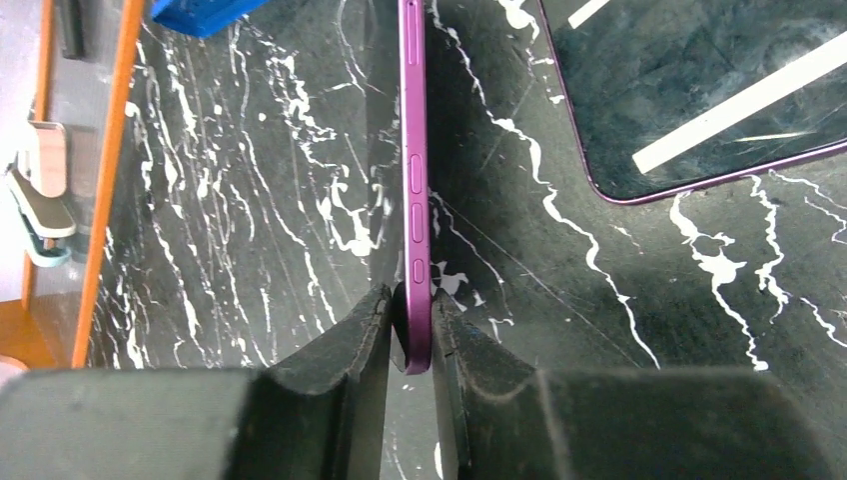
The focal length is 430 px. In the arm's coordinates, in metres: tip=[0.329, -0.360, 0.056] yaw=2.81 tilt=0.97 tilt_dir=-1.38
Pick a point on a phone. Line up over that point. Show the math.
Phone: at (416, 200)
Going straight down, the gripper lands at: (462, 281)
Error right in the image ≈ 0.015 m, ignoring height (the point only appears left of the landing spot because of the viewpoint)
Error up in the image ≈ 0.031 m
Image right, in the arm's axes = (cos(yaw), sin(yaw)) = (cos(2.81), sin(2.81)) = (-0.946, 0.326)
Image up, in the arm's axes = (-sin(yaw), cos(yaw)) = (-0.326, -0.946)
Move = error right × image right + error up × image up = 0.015 × (-0.946, 0.326) + 0.031 × (-0.326, -0.946) = (-0.024, -0.024) m
Goal = tip + move = (0.329, -0.360) + (-0.024, -0.024) = (0.305, -0.384) m
Distance to move = √((-0.024)² + (-0.024)²) = 0.034 m
Lined up already (within 0.02 m)? 0.034 ≥ 0.02, so no
